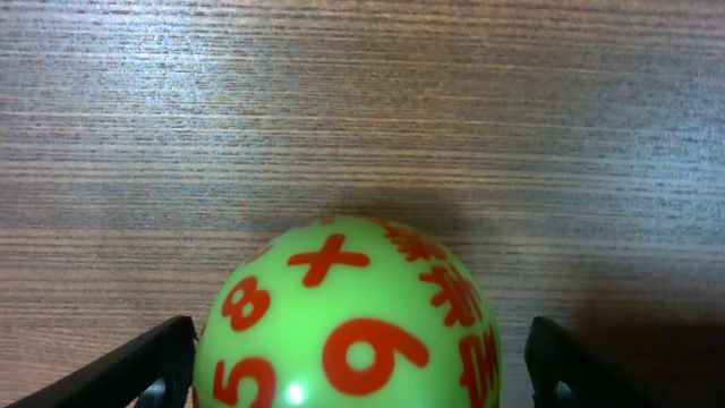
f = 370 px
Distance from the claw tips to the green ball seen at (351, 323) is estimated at 1.7 in.
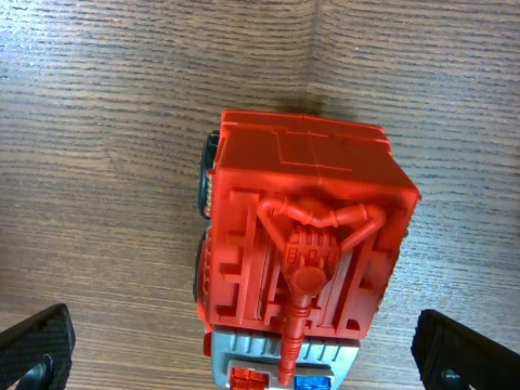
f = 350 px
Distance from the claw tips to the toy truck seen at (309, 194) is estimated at 1.7 in.
